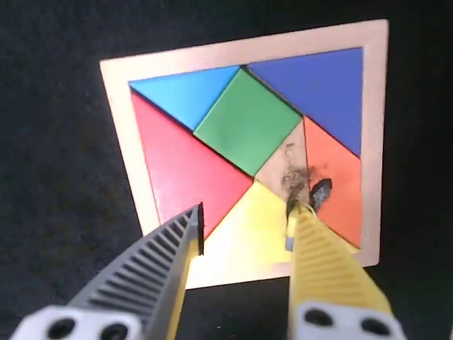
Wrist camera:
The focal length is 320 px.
[request] Does the small green block near 249,122 measure under 0.067 metres across?
[reply] Yes.
[request] Work out the camera-relative left/right, up/down and forward/back move that takes the red triangle near 189,175 to the spot where the small green block near 249,122 is.
[reply] 0.028 metres right / 0.024 metres up / 0.010 metres back.
